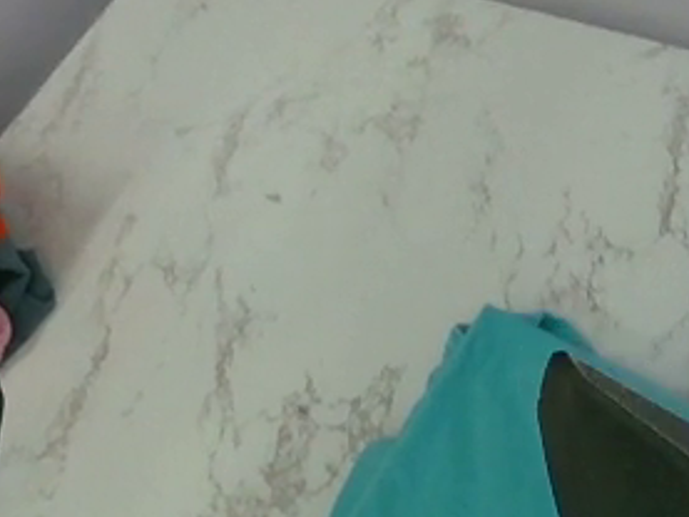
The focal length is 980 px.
which one is more distant point (200, 403) or point (192, 142)
point (192, 142)

which one is more distant point (78, 207) or point (443, 294)
point (78, 207)

which one is more distant point (665, 349) or point (623, 458)
point (665, 349)

Tell me how far into the scene point (346, 264) sits, measured from the camera. Give it in inches. Just the number.
21.3

If you measured straight from point (665, 349) to point (192, 142) with a ruler, what would you get? Give it in inches. Just the number.
13.6

